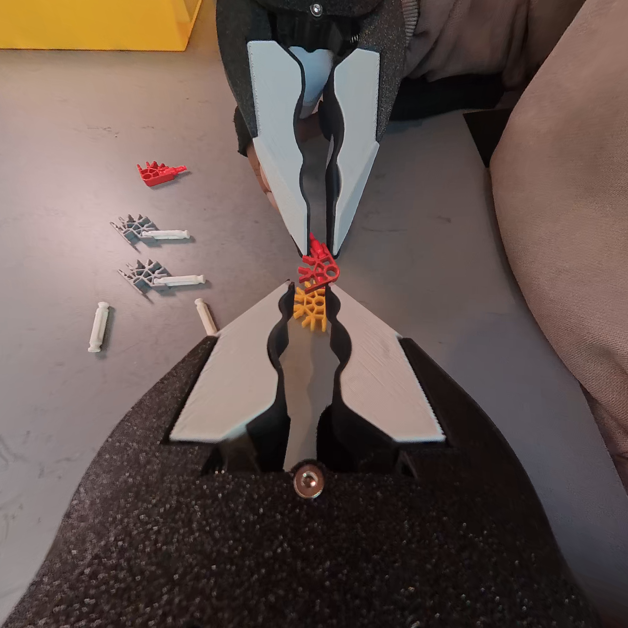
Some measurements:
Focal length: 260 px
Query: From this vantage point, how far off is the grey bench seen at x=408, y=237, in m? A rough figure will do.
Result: 0.21 m.
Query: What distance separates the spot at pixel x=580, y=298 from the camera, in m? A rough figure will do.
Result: 0.15 m.
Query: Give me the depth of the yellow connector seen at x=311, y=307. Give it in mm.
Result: 167 mm.
